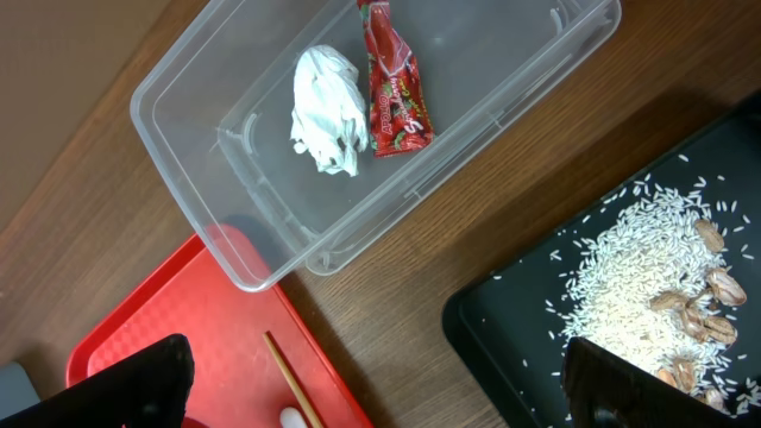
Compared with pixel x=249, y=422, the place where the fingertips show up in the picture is higher.
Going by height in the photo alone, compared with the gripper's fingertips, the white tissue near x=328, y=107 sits higher.
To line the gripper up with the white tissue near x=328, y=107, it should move 41 mm to the left and 18 mm up.
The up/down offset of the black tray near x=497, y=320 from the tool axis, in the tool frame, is 134 mm down.
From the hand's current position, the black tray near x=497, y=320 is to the right.
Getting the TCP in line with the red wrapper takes 17 mm to the right and 11 mm up.
